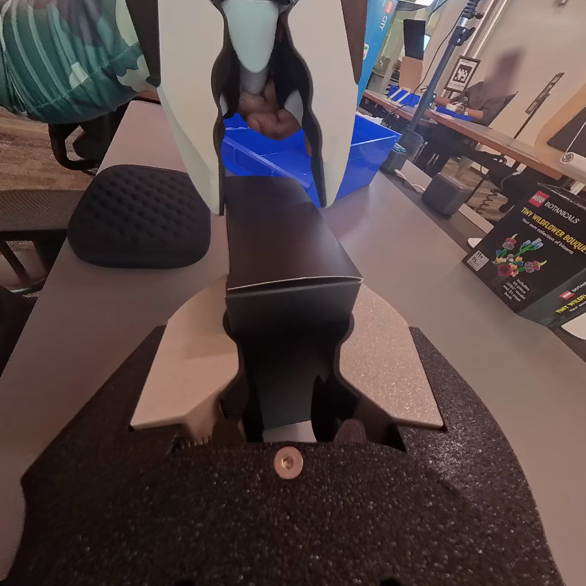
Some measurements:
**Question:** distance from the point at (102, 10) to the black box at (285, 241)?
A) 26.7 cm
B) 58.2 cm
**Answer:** A

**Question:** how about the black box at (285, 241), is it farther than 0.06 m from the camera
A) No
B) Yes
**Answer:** B

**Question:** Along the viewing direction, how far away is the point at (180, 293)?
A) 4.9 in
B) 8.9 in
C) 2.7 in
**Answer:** B

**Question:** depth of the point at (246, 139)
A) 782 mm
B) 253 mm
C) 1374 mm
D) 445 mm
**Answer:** D

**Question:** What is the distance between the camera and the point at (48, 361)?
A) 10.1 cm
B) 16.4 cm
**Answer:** B

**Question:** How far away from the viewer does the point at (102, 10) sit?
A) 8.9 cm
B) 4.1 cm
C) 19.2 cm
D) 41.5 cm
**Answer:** C

